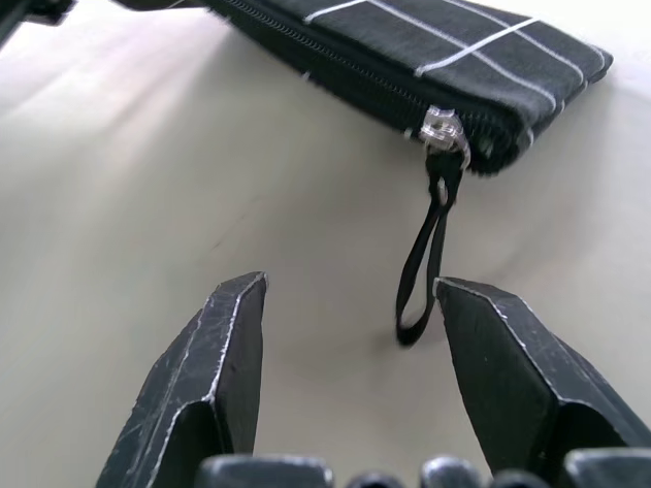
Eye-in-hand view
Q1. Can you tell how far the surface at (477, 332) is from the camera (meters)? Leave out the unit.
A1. 0.08

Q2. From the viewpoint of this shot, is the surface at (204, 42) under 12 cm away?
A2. Nope.

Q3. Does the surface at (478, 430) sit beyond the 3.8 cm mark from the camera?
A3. Yep.

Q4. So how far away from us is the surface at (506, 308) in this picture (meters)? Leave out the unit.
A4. 0.07

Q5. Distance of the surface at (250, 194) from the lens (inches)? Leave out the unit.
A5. 8

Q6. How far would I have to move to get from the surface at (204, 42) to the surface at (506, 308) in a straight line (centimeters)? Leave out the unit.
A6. 25

